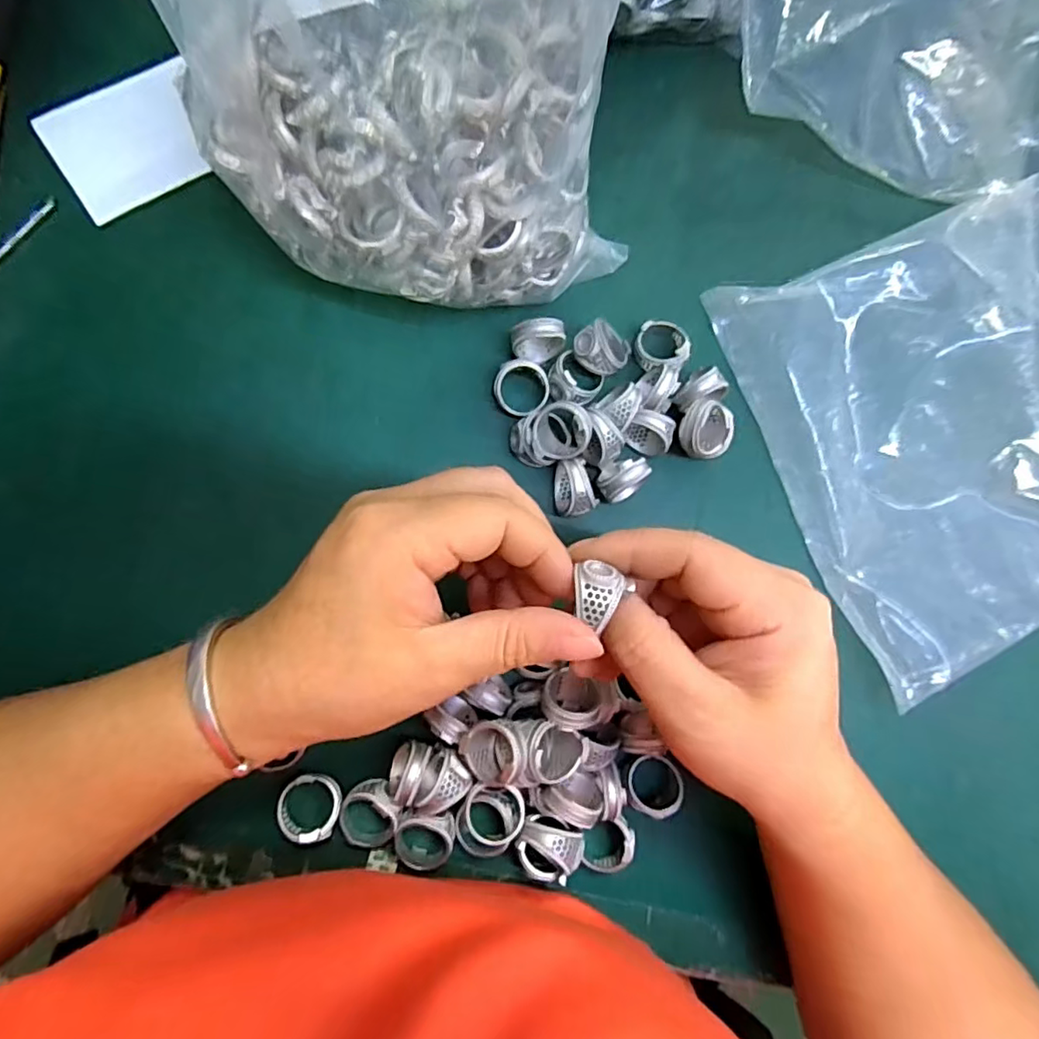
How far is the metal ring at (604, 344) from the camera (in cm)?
27.0
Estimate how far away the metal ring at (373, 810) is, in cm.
24.3
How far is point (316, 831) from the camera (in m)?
0.23
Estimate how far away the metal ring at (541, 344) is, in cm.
26.8
